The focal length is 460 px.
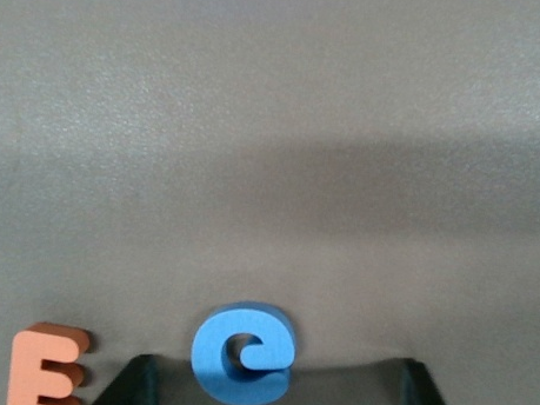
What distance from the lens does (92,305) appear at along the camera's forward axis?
14.9 centimetres

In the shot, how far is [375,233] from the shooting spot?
13.9 centimetres

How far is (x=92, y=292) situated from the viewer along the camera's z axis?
0.149m

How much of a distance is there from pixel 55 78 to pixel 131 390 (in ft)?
0.314

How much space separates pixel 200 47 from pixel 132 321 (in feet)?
0.289

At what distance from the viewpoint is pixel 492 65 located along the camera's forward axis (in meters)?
0.131

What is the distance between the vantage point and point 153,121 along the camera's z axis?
0.141m

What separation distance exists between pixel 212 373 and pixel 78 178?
0.073m

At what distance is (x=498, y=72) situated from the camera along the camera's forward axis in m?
0.131

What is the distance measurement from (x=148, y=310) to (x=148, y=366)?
18 mm

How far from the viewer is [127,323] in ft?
0.489

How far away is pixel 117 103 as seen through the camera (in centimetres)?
14.1

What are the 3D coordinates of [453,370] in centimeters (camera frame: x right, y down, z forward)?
(6.0, 5.5, 14.2)

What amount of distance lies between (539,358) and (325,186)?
9.0 cm

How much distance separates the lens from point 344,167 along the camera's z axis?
5.43 inches

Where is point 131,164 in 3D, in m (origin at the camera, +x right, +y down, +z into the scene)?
(-0.042, -0.012, 0.143)

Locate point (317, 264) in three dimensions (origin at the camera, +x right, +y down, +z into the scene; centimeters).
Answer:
(1.5, 1.9, 14.2)
